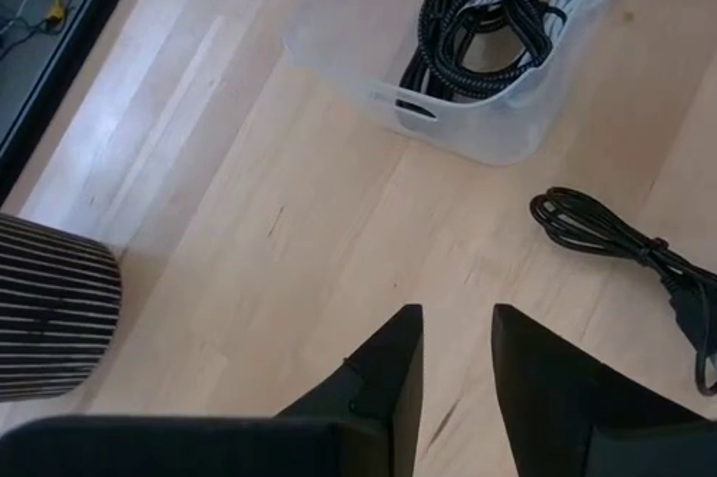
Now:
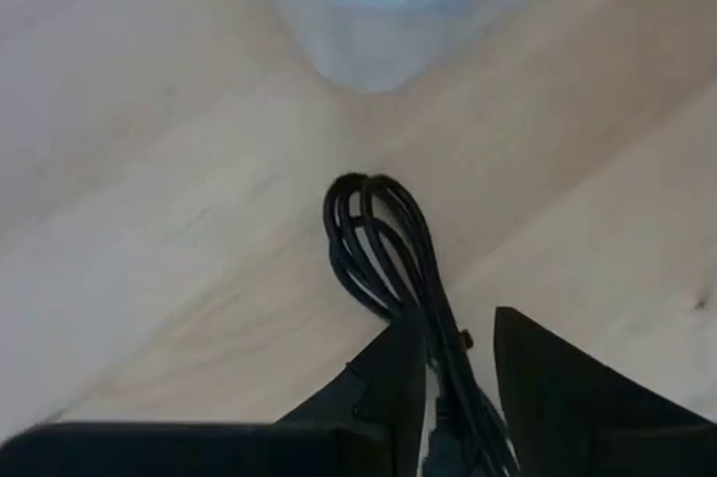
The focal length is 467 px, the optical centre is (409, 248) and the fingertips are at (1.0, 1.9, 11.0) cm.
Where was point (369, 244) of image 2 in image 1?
[572, 219]
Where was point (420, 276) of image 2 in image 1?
[611, 222]
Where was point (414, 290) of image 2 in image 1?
[611, 232]
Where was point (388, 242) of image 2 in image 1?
[583, 215]
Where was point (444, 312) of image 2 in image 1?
[636, 234]
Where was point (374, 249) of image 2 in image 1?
[577, 220]
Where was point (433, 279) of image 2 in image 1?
[618, 221]
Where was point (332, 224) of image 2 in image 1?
[541, 219]
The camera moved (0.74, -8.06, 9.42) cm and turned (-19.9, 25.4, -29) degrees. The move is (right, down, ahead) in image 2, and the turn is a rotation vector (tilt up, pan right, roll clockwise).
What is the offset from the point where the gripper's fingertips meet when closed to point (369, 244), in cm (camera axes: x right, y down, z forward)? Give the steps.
In image 1: (572, 219)
Lens distortion: small
Corrected for the turn = (572, 219) rotated by (19.9, -25.4, 29) degrees = (404, 91)
Parallax in y = 91 - 244 = -153 px
Pixels from centre = 91 - 248 = -157 px
Depth = (focal length × move down - pixels from centre × move ahead) / parallax = (467 × (-8.06) - (-157) × 9.42) / (-153) = (-3764.02 - (-1478.94)) / (-153) = -2285.08 / (-153) = 14.9 cm
Right of the camera = (x - centre x) × depth / focal length = (369 - 409) × 14.9 / 467 = -1.3 cm
Down from the camera = (y - centre y) × depth / focal length = (244 - 248) × 14.9 / 467 = -0.1 cm
From the fingertips = (right, down, depth) - fingertips = (-1.3, -0.1, 14.9) - (1.0, 1.9, 11.0) = (-2.3, -2.0, 3.9) cm
If I closed now, would that point be between the fingertips? no
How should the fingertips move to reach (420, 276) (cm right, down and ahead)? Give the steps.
In image 1: (611, 222)
Lens distortion: small
Corrected for the turn = (611, 222) rotated by (19.9, -25.4, 29) degrees = (432, 114)
Parallax in y = 114 - 276 = -162 px
Pixels from centre = 114 - 248 = -134 px
Depth = (focal length × move down - pixels from centre × move ahead) / parallax = (467 × (-8.06) - (-134) × 9.42) / (-162) = (-3764.02 - (-1262.28)) / (-162) = -2501.74 / (-162) = 15.4 cm
Right of the camera = (x - centre x) × depth / focal length = (420 - 409) × 15.4 / 467 = 0.4 cm
Down from the camera = (y - centre y) × depth / focal length = (276 - 248) × 15.4 / 467 = 0.9 cm
From the fingertips = (right, down, depth) - fingertips = (0.4, 0.9, 15.4) - (1.0, 1.9, 11.0) = (-0.6, -1.0, 4.4) cm
If I closed now, would that point be between the fingertips? no
